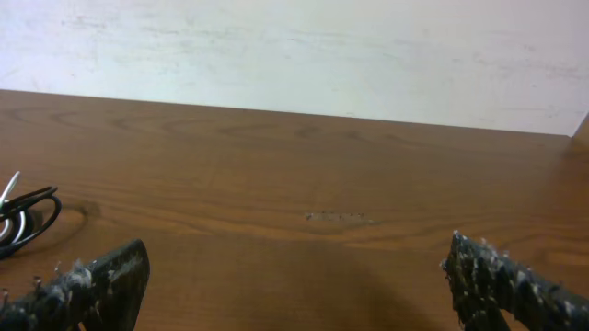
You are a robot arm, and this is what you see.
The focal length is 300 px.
Question: Report the depth value at the surface at column 395, row 164. [centimeters]
Answer: 47.0 cm

Question: Tell me the distance from the viewpoint to the surface at column 329, row 261. [centimeters]
Answer: 30.1 cm

Question: hey which is further back, the surface at column 229, row 297 or the surface at column 510, row 188
Answer: The surface at column 510, row 188

Question: What distance is the surface at column 567, row 63 from the camera at (centimeters)?
Answer: 54.0 cm

Question: Tell me: the surface at column 119, row 92 or the surface at column 60, row 128, which is nearer the camera?
Answer: The surface at column 60, row 128

Question: Next, the distance between the surface at column 395, row 164 and the surface at column 567, row 63. [centimeters]
Answer: 39.1 cm

Question: I'm wondering how far the surface at column 510, row 188 is from the surface at column 329, row 261. [centimeters]
Answer: 31.9 cm

